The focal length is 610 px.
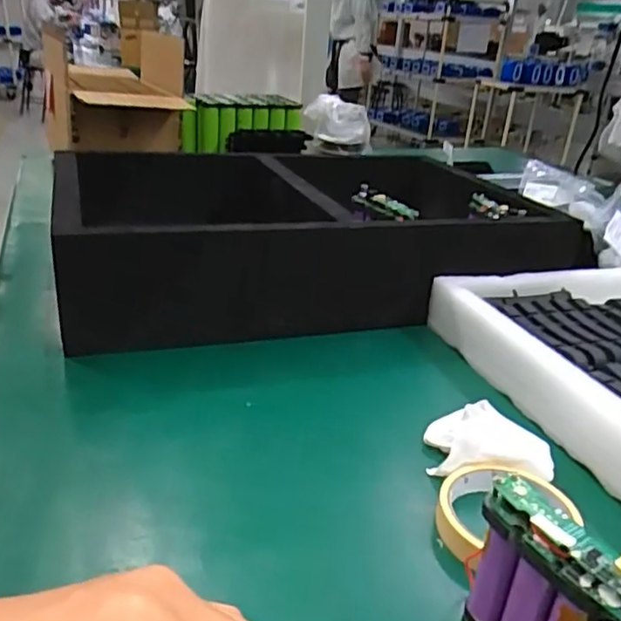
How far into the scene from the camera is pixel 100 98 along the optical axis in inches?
36.68

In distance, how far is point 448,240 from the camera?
2.085 ft

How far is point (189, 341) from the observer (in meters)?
0.590

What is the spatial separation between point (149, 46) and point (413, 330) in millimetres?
841

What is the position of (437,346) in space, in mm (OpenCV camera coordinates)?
(130, 37, 628)

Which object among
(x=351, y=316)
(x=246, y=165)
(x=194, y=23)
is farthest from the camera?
(x=194, y=23)

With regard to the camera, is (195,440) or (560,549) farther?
(195,440)

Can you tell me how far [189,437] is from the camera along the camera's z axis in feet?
1.609

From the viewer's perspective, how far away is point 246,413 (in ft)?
1.655

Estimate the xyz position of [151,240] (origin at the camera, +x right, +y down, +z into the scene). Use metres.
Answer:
(-0.138, -0.061, 0.530)

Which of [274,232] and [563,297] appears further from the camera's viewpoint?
[563,297]

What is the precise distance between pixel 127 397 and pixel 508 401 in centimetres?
33.2

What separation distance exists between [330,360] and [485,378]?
0.148 m

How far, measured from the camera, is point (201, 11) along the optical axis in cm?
266.0

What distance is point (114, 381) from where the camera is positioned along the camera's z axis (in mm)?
531

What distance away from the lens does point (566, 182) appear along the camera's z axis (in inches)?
34.98

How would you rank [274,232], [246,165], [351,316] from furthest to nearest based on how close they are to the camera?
[246,165] → [351,316] → [274,232]

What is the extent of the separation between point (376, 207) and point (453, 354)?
0.727 ft

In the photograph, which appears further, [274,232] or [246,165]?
[246,165]

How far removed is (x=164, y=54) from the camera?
1.132 metres

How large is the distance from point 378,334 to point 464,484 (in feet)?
0.810

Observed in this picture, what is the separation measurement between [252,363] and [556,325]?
0.967 feet

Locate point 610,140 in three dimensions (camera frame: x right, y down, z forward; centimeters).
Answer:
(62.0, -35.1, 128.2)
